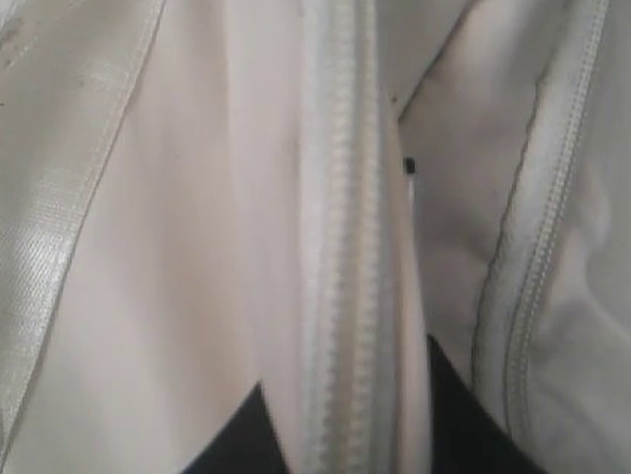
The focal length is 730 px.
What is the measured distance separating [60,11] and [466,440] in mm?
181

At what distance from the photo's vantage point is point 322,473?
3.30 inches

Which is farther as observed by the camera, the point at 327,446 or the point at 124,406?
the point at 124,406

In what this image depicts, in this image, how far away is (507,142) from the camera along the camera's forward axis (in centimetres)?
20.5

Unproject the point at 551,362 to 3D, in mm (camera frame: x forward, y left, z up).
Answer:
(234, -75, -40)

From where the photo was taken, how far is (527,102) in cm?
20.1

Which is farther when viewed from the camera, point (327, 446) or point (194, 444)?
point (194, 444)

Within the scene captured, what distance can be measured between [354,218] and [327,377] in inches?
0.79

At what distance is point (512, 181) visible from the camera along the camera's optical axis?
0.213 m

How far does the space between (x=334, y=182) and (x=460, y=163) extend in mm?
118

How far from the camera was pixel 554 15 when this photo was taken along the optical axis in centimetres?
19.3

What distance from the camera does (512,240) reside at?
0.216 meters

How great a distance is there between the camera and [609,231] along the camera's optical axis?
0.249 meters

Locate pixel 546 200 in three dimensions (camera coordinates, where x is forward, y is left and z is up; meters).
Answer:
(0.211, -0.067, 0.011)

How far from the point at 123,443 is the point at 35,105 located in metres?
0.095

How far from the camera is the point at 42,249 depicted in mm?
196

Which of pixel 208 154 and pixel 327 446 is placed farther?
pixel 208 154

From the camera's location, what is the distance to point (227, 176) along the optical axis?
0.712 ft

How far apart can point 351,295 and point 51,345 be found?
0.123 meters

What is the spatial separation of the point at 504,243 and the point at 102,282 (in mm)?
114

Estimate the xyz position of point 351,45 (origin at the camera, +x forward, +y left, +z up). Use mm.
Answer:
(101, -5, 27)
